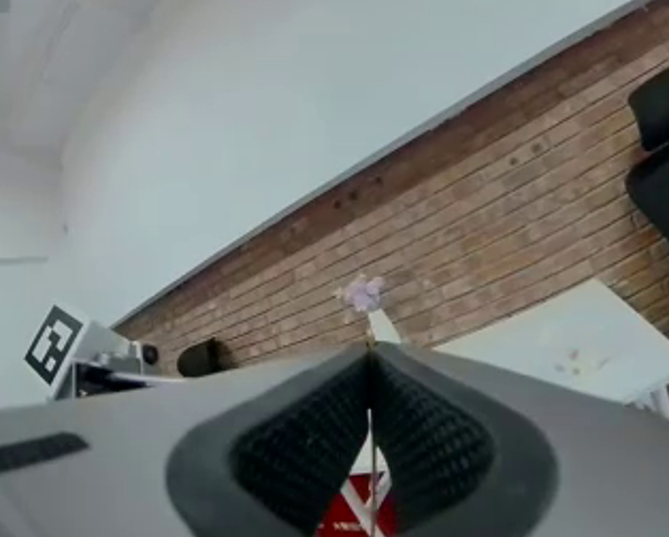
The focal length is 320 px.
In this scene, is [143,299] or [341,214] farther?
[143,299]

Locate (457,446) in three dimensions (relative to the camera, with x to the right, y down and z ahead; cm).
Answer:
(3.0, 4.7, 7.8)

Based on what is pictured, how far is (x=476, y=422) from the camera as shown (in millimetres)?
72

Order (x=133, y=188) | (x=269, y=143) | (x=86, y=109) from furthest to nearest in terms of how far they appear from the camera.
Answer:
(x=86, y=109)
(x=133, y=188)
(x=269, y=143)

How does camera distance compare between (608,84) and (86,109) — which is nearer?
(608,84)

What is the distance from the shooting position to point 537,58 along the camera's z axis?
71.6 cm

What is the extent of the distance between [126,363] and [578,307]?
3.109 feet

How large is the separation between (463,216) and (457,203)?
4.9cm

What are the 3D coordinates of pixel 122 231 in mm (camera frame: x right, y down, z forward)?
(-1384, -185, 1942)

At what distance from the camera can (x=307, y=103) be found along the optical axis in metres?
1.11

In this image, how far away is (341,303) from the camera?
1328 millimetres

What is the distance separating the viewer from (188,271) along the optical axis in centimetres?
159.5

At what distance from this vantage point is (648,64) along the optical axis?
2.006 feet

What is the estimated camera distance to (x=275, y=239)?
4.766 ft

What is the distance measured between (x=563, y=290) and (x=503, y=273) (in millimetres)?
203

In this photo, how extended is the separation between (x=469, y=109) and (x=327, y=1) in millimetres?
730

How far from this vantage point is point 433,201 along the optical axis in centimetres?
107.3
